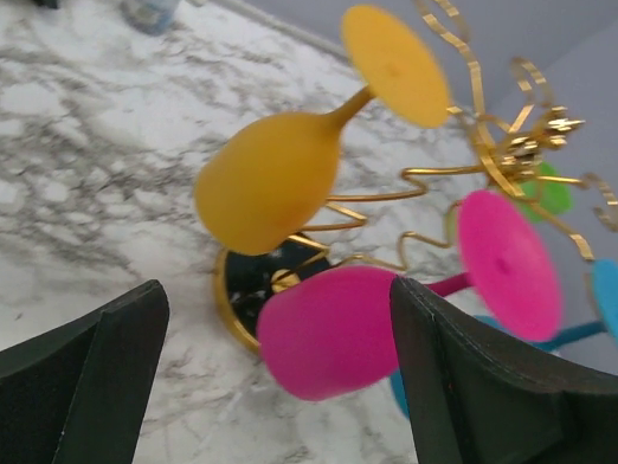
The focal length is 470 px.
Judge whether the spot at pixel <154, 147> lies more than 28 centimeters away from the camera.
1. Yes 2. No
1.

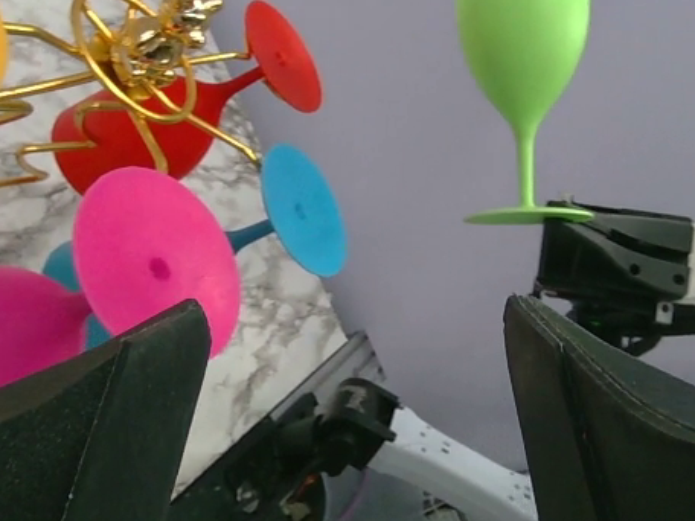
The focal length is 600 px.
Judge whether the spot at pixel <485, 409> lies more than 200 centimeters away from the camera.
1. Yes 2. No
2.

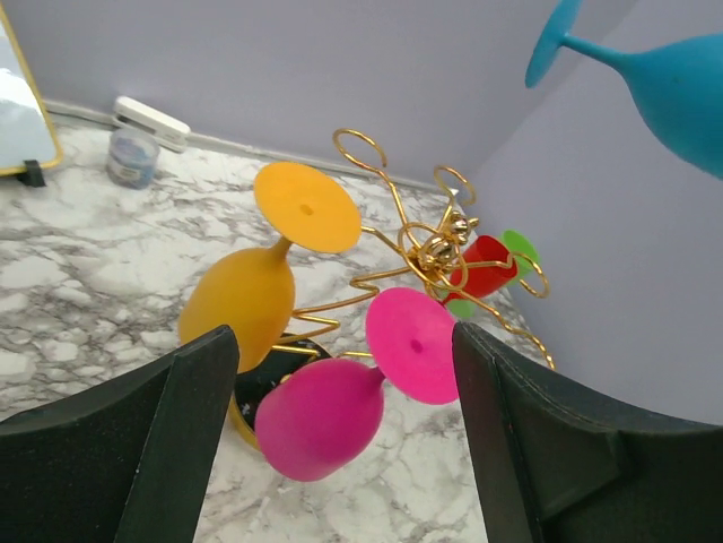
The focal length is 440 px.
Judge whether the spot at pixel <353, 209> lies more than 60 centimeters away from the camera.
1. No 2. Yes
1.

